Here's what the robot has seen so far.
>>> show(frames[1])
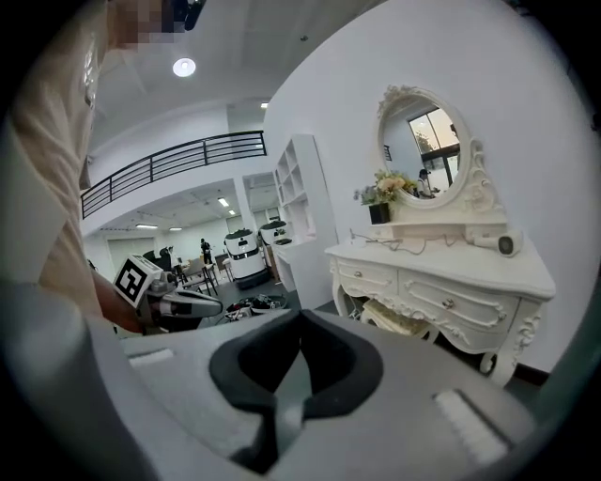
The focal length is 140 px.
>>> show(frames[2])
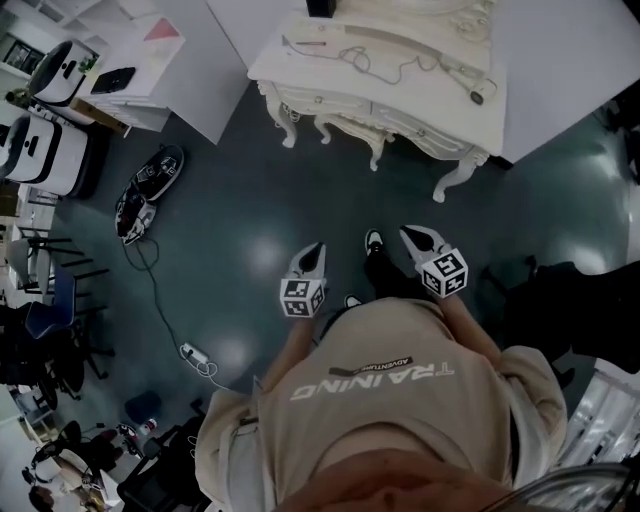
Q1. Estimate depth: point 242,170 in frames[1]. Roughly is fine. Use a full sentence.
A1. The camera is separated from point 242,170 in frames[1] by 3.2 meters.

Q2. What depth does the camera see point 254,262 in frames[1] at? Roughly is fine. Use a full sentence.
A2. Seen from the camera, point 254,262 in frames[1] lies at a depth of 2.8 meters.

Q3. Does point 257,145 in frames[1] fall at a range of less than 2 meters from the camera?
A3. no

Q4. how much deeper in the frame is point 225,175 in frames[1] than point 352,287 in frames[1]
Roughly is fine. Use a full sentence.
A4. Along the optical axis, point 225,175 in frames[1] is offset behind point 352,287 in frames[1] by 2.3 meters.

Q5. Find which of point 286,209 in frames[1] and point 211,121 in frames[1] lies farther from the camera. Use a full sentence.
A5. Of point 286,209 in frames[1] and point 211,121 in frames[1], the one sitting further away is point 211,121 in frames[1].

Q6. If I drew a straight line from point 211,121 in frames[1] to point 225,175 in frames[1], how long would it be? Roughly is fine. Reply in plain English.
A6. Straight-line distance, point 211,121 in frames[1] to point 225,175 in frames[1]: 1.9 meters.

